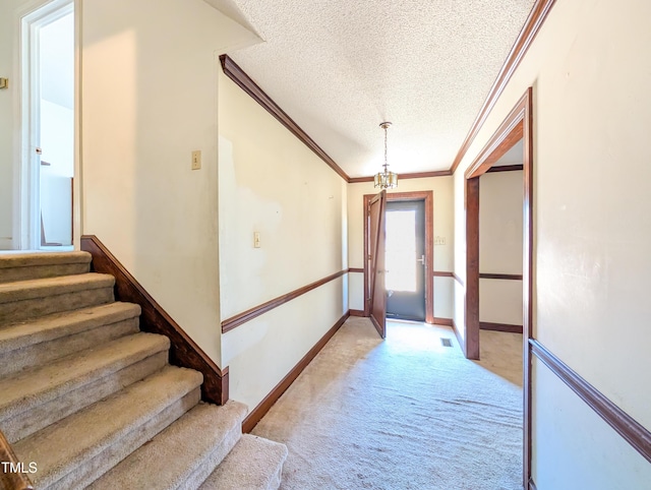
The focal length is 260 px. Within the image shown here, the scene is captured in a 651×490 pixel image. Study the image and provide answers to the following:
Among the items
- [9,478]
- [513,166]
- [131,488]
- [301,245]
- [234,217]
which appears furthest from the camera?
[513,166]

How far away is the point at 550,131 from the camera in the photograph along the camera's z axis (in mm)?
1124

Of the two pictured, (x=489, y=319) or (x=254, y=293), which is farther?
(x=489, y=319)

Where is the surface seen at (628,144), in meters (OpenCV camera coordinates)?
(0.85, -0.28, 0.72)

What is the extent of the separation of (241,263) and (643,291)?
5.63ft

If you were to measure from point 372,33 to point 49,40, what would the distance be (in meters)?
3.41

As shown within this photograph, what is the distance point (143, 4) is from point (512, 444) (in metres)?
3.73

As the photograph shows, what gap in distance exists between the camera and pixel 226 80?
154 centimetres

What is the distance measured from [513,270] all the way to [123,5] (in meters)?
4.83

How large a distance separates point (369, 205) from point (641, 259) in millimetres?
3618

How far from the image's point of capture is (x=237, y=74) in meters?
1.60

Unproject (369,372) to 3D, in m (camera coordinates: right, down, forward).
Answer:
(0.43, 1.25, 2.53)

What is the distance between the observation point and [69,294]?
1.57m

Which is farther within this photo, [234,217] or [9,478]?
[234,217]

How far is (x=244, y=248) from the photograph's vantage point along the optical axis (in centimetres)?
172

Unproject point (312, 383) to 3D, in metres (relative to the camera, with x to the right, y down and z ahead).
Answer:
(-0.12, 1.26, 2.33)

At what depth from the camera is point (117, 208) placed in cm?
181

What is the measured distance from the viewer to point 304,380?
2379mm

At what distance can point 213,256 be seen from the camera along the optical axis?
151cm

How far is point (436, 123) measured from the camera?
7.66ft

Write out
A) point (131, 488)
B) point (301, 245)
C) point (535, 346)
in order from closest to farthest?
point (131, 488) → point (535, 346) → point (301, 245)

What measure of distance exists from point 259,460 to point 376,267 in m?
2.77

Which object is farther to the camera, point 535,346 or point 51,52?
point 51,52
